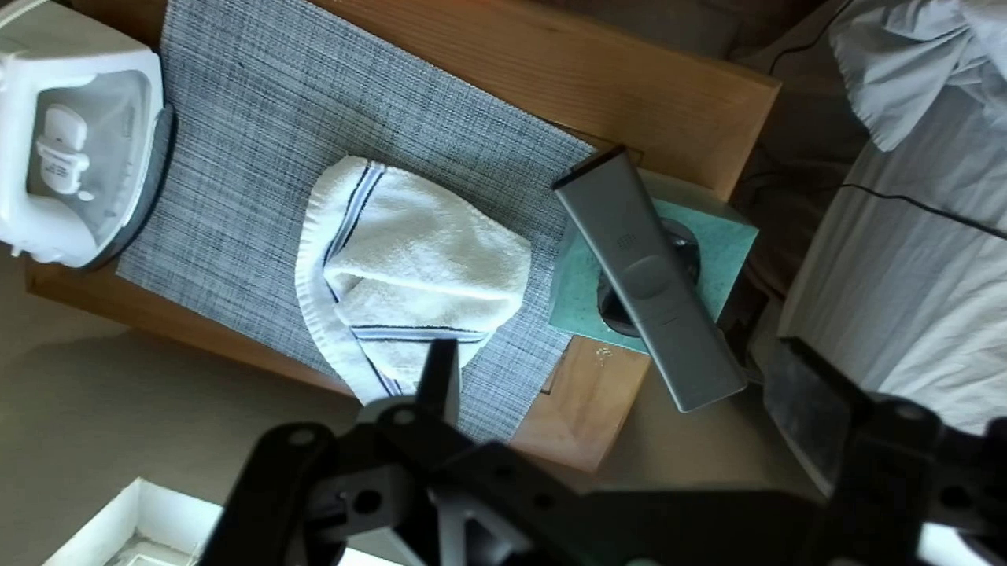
| farther target (the tea towel at x=424, y=268, the remote at x=654, y=274) | the tea towel |
| gripper opening for the remote at x=654, y=274 | 5 cm |
| viewer distance to the placemat at x=260, y=101 | 52 cm |
